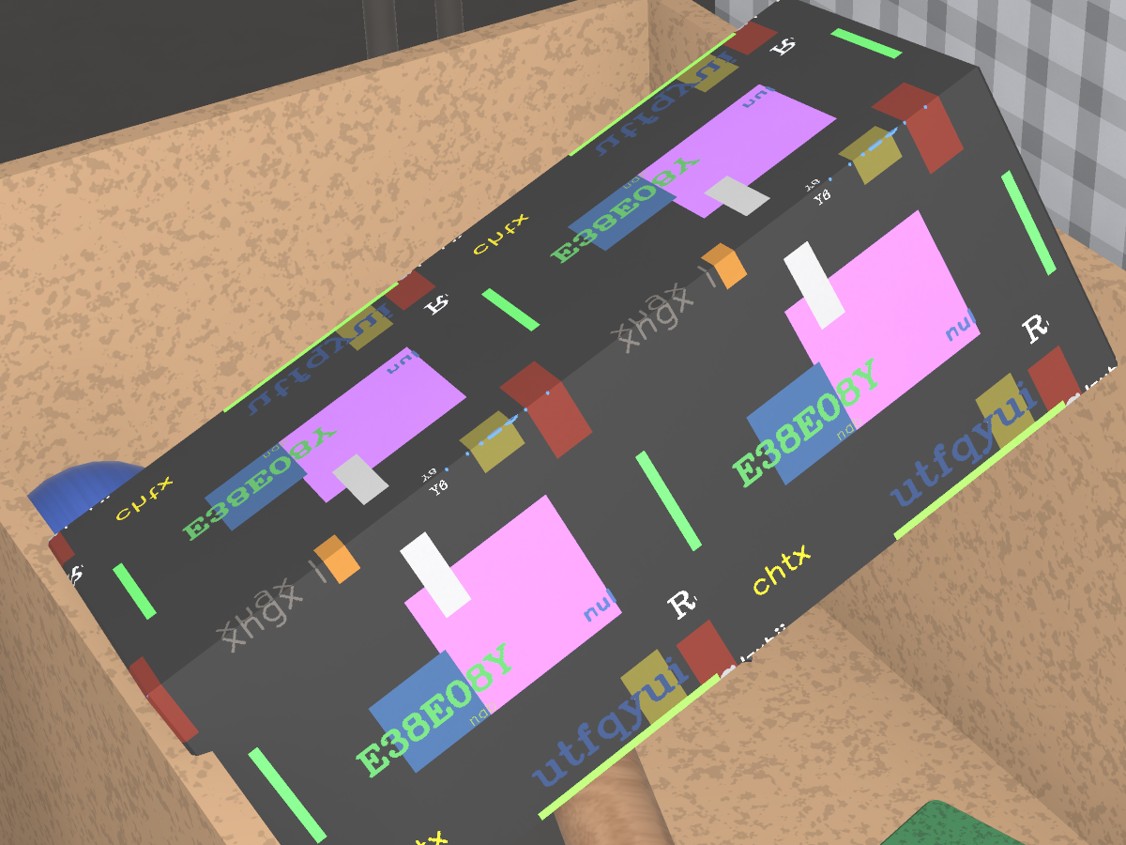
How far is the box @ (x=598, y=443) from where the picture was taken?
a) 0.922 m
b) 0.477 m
b
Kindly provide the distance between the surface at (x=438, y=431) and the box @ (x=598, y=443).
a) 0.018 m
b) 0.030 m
b
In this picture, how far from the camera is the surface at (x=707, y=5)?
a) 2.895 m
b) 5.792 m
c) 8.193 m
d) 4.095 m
a
